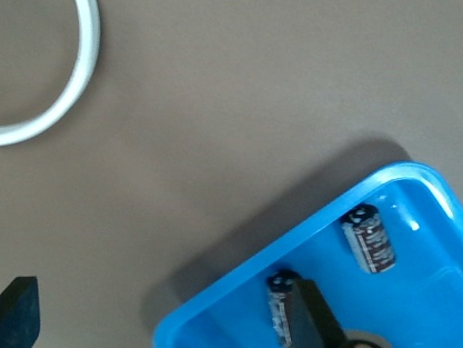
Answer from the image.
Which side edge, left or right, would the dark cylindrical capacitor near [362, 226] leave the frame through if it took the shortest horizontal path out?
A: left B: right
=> B: right
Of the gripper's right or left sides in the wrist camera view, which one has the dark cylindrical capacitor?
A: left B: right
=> B: right
